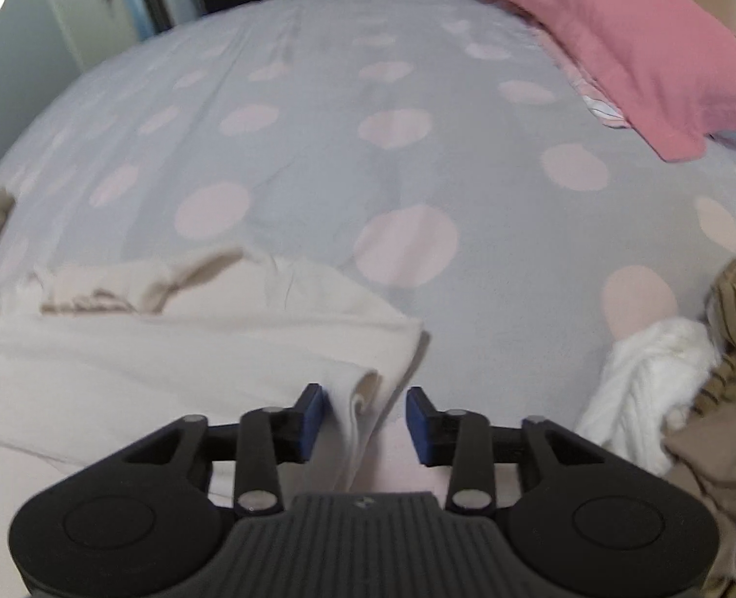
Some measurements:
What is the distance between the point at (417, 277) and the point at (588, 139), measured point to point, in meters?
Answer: Roughly 0.263 metres in a straight line.
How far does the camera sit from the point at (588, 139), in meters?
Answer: About 0.306 metres.
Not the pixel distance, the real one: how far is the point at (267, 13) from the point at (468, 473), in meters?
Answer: Just about 1.087 metres.
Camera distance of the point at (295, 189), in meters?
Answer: Its depth is about 0.292 metres.
